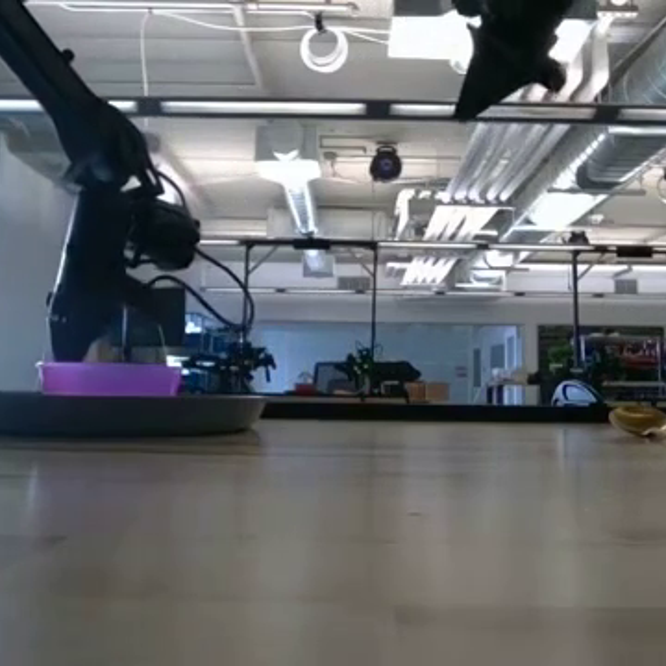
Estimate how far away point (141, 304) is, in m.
0.639
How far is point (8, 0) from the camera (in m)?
0.549
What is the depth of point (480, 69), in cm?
53.2
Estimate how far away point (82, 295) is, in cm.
54.9
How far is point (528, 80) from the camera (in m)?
0.542
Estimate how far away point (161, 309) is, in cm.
65.0
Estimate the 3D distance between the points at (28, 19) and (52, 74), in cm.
5.0
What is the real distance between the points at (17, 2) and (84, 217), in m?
0.199
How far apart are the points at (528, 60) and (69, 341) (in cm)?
52.4
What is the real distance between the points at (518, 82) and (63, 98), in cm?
43.3
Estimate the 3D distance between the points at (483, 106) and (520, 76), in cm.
3.9
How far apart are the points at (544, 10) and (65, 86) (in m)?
0.450
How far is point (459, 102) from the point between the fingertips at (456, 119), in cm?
1.5
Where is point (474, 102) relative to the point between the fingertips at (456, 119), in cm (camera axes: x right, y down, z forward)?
1.3, -0.8, -1.9
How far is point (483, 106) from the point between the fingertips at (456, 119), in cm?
2.7
